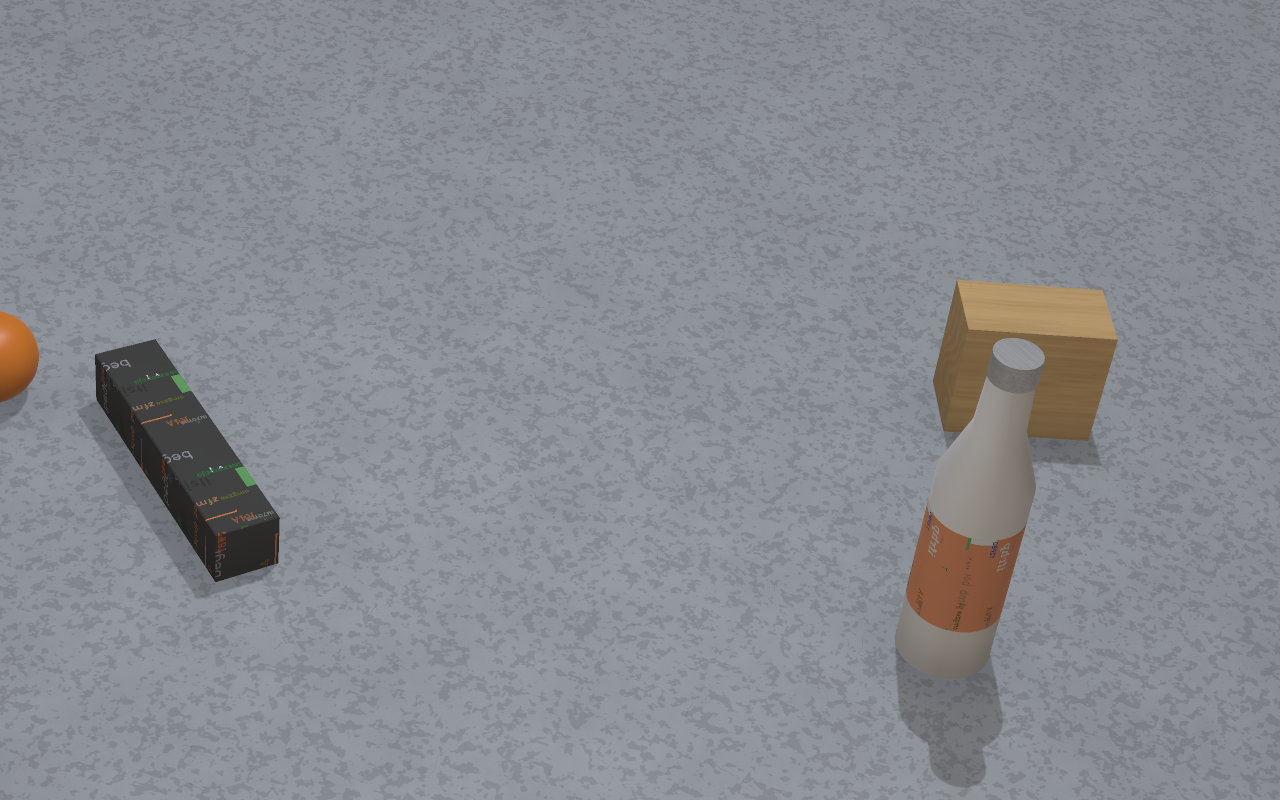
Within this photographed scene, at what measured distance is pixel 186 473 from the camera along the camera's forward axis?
152.4 cm

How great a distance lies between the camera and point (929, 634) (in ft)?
4.915

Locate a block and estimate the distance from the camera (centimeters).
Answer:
[1038,320], 167.1 centimeters

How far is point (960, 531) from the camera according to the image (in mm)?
1444

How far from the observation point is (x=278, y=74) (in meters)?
1.975

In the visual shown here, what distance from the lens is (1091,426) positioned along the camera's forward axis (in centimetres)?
171.1

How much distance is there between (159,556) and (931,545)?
0.475 metres

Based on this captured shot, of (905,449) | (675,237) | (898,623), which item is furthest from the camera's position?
(675,237)

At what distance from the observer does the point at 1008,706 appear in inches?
59.14

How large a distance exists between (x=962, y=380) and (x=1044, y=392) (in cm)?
5.9

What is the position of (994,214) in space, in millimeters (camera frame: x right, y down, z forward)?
(279, -146, 1933)

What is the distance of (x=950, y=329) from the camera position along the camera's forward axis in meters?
1.708

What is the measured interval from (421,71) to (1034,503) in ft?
2.156

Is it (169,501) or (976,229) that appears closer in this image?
(169,501)

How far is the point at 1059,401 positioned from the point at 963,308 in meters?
0.097

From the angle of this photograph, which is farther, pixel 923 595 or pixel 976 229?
pixel 976 229

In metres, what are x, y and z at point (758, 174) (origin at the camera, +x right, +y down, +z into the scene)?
(0.094, -0.178, 1.940)

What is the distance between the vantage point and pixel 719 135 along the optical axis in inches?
77.89
